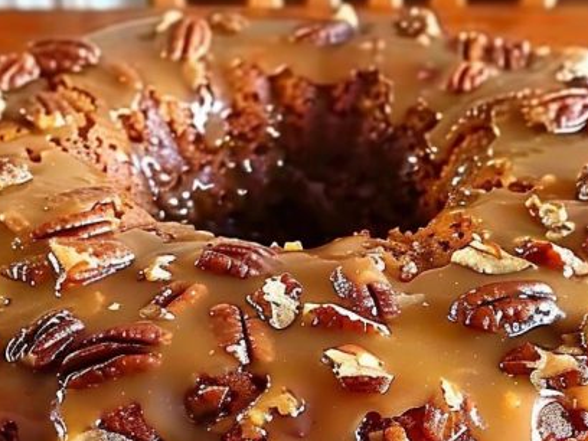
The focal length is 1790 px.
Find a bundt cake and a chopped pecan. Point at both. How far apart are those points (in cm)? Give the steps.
Bundt cake: pixel (284, 326), depth ~ 47.1 cm
Chopped pecan: pixel (506, 307), depth ~ 47.3 cm
Difference in the image plane ~ 5.9 cm
Depth difference = 47.3 - 47.1 = 0.2 cm
Straight-line distance = sqrt(difference in the image plane**2 + depth difference**2) = sqrt(5.9**2 + 0.2**2) = 5.9 cm
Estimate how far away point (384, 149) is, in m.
0.62
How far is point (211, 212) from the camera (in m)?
0.63
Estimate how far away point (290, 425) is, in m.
0.45
